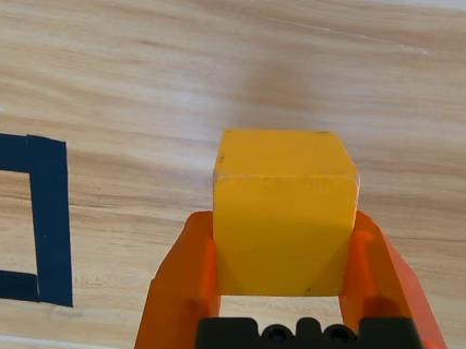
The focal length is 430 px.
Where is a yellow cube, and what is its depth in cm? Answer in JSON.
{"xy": [285, 183], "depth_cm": 11.7}
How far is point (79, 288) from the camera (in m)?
0.249
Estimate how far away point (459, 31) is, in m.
0.193
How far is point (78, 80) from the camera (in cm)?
20.3
